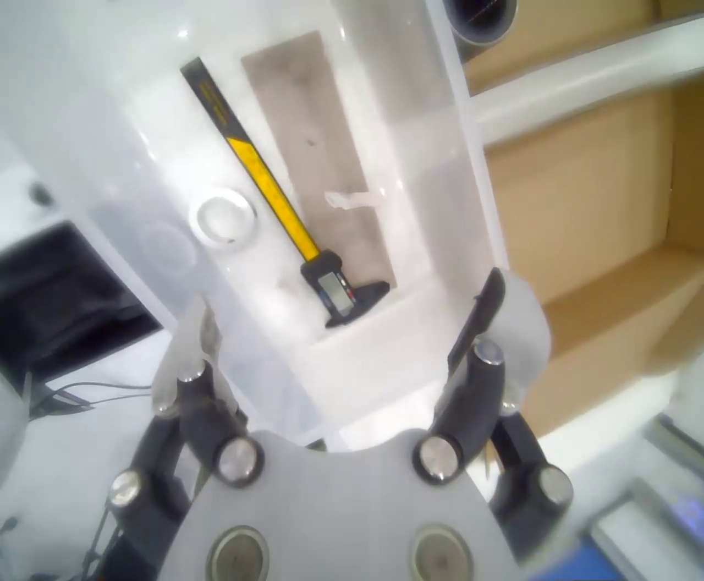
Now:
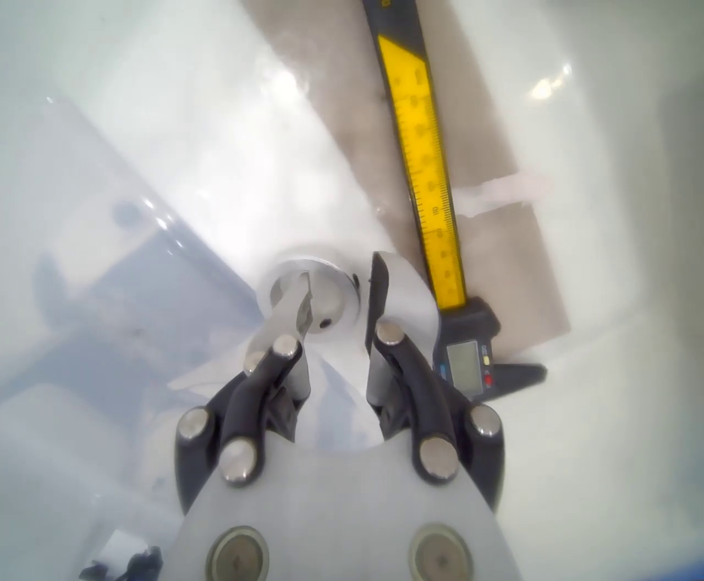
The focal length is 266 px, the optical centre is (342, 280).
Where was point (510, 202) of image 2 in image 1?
[364, 205]
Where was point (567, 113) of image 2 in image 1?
[389, 166]
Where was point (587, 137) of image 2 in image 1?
[399, 179]
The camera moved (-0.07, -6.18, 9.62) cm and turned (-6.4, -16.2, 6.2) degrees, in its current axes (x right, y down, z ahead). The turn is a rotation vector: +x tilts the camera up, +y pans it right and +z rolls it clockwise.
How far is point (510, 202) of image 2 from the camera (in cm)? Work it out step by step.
Same point in image 1: (364, 205)
Lens distortion: too large to triangulate
Depth by eye ≈ 11.1 cm
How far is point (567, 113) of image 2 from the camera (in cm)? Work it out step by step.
Same point in image 1: (389, 166)
Lens distortion: too large to triangulate
Depth by eye ≈ 9.3 cm
